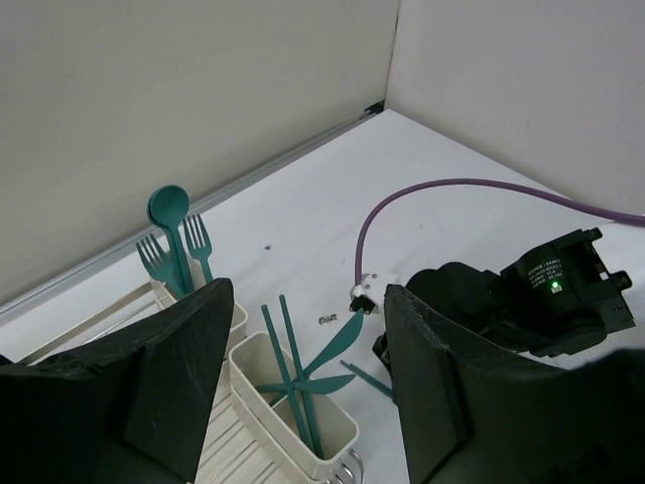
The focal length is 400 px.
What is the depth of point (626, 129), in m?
0.669
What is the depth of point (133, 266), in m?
0.628
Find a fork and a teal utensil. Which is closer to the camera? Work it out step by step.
Fork: pixel (157, 262), depth ~ 37.0 cm
Teal utensil: pixel (168, 204), depth ~ 40.9 cm
Compare the depths: 37.0 < 40.9
Closer: fork
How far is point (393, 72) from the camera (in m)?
0.946
